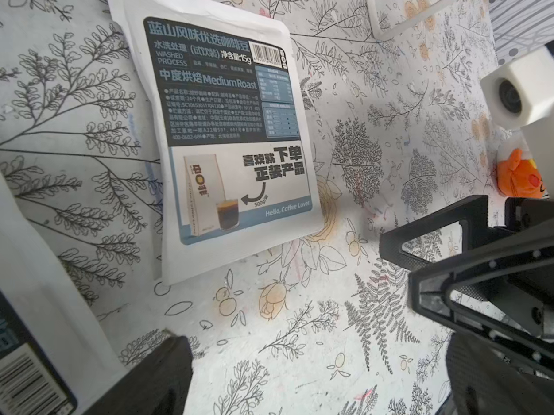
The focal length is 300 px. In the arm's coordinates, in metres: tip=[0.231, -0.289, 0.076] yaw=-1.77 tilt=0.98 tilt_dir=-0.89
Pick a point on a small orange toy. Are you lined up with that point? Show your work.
Small orange toy: at (521, 177)
Going straight down, the gripper lands at: (217, 315)
Offset right in the image ≈ 0.408 m
Offset up in the image ≈ 0.119 m
Image right, in the arm's axes = (cos(yaw), sin(yaw)) = (cos(-1.77), sin(-1.77)) = (-0.198, -0.980)
Image up, in the arm's axes = (-sin(yaw), cos(yaw)) = (0.980, -0.198)
Move = offset right × image right + offset up × image up = 0.408 × (-0.198, -0.980) + 0.119 × (0.980, -0.198) = (0.036, -0.423) m
Target = tip + move = (0.231, -0.289) + (0.036, -0.423) = (0.267, -0.712) m
Length of the move = √(0.036² + (-0.423)²) = 0.425 m
Lined up (within 0.02 m)? 0.425 ≥ 0.02, so no
